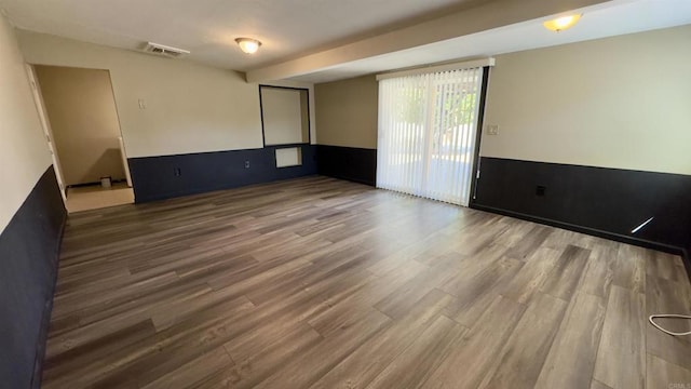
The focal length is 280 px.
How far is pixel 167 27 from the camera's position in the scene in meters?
3.18

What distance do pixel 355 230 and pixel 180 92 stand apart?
4.06 m

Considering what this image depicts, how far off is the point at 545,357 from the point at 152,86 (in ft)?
19.7

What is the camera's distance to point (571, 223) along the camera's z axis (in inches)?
138

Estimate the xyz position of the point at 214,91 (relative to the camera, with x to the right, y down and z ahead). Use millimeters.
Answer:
(-2513, -1975, 5332)

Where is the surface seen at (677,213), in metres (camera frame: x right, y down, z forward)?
(3.44, 0.20, 2.88)

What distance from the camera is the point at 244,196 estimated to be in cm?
529

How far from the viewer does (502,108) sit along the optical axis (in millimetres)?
3875

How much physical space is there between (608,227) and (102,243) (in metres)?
5.90

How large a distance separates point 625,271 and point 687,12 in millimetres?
2274

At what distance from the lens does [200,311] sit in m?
2.04

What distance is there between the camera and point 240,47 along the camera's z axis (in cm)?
374

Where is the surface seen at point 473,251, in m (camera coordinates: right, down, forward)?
(1.36, 0.60, 2.97)

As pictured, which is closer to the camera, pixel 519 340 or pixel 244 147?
pixel 519 340

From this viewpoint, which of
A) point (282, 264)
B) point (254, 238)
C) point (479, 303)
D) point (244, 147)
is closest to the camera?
point (479, 303)

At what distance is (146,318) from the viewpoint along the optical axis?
6.47 feet

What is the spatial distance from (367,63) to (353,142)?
2136mm

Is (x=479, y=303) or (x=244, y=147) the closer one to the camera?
(x=479, y=303)

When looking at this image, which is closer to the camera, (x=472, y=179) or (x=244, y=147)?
(x=472, y=179)

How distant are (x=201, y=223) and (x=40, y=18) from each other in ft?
9.27

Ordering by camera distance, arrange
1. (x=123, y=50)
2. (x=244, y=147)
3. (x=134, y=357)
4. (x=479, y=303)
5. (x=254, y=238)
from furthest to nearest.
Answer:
(x=244, y=147)
(x=123, y=50)
(x=254, y=238)
(x=479, y=303)
(x=134, y=357)

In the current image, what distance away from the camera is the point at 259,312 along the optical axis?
2035 mm

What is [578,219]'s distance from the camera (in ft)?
11.4
